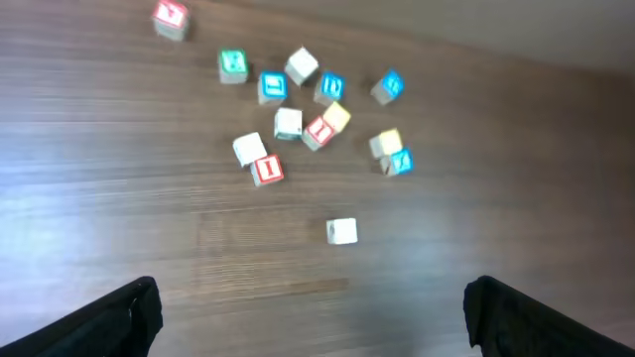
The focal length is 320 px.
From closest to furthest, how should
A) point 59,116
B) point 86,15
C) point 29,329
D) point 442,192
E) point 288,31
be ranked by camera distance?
1. point 29,329
2. point 59,116
3. point 86,15
4. point 288,31
5. point 442,192

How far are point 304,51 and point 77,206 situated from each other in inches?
12.87

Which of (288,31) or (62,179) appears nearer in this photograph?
(62,179)

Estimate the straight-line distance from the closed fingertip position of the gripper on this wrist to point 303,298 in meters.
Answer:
0.335

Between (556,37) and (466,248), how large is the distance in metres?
0.412

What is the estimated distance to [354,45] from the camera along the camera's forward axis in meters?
0.500

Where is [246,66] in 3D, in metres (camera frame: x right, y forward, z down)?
(-0.091, 0.403, -0.141)

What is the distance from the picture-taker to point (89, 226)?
0.344 meters

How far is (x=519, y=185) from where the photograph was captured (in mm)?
570

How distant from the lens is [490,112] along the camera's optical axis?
57.6 cm

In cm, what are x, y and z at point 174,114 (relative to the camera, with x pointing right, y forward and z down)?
(-17.7, 39.3, -8.0)

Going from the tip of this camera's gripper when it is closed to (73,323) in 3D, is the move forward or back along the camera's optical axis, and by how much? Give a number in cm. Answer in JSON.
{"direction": "back", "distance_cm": 3.1}

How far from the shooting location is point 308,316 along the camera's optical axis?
0.407 m

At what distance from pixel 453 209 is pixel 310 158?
24.9cm

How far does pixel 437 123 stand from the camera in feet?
1.735

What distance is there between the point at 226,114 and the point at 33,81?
20.6cm

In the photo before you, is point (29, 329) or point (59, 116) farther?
point (59, 116)

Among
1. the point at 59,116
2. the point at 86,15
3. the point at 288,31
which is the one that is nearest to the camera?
the point at 59,116

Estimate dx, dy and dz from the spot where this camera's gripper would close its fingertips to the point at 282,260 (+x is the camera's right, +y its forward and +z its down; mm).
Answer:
(-46, 312, 68)

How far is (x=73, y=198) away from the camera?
34.4cm

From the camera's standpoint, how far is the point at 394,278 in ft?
1.497

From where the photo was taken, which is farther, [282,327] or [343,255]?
[343,255]

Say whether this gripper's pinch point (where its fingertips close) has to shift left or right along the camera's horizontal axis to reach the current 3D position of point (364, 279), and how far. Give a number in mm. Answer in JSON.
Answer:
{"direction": "right", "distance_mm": 63}

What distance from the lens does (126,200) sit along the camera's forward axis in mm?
360

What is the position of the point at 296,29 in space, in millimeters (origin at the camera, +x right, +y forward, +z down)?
(-33, 469, -219)

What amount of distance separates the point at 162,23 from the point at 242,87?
0.116 m

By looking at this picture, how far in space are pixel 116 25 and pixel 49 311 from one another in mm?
328
